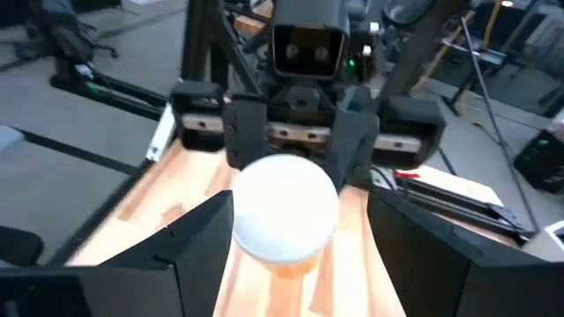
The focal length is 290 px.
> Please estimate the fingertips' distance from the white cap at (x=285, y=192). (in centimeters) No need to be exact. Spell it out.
One centimetre.
